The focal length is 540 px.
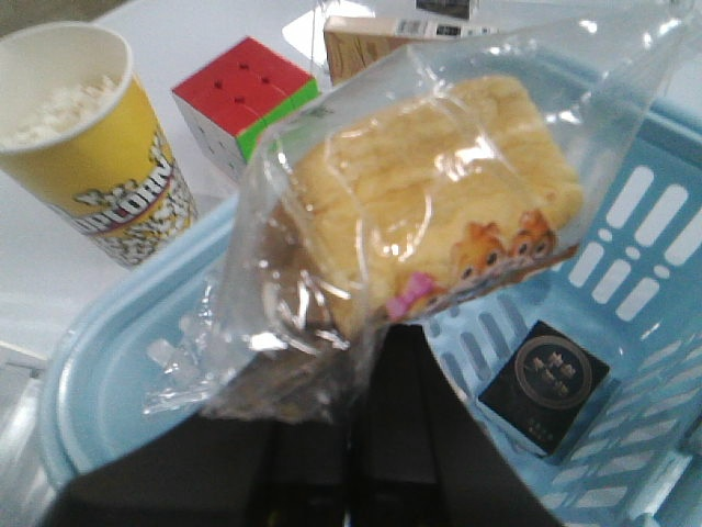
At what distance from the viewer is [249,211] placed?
0.111m

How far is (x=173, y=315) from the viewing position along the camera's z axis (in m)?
0.263

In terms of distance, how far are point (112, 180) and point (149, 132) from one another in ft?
0.138

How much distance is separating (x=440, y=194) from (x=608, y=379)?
32.6 cm

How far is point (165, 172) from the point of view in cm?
40.9

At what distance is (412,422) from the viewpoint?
0.267ft

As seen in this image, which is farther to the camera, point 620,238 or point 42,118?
point 42,118

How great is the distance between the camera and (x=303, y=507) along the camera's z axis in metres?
0.073

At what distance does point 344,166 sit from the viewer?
0.108m

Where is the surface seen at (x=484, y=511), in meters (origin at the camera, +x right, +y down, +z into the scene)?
(0.016, 0.033, 0.065)

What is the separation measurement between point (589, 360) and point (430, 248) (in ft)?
0.998

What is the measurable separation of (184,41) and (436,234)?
608mm

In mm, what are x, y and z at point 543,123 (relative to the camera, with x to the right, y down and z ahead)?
(44, -27, 125)

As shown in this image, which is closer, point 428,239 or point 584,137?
point 428,239

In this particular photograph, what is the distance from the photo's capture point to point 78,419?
217mm

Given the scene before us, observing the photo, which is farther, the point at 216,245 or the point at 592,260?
the point at 592,260

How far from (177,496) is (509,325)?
369 mm

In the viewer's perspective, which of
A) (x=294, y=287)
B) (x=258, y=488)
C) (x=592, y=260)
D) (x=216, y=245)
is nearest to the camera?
(x=258, y=488)

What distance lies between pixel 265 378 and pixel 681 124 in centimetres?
26.2

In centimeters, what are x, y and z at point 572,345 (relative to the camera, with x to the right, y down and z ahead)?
(14.7, 7.1, 36.3)

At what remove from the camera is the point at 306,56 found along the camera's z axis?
0.582 m

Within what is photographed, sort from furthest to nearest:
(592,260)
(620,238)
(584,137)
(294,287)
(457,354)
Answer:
1. (457,354)
2. (592,260)
3. (620,238)
4. (584,137)
5. (294,287)

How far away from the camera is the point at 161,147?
0.398 meters
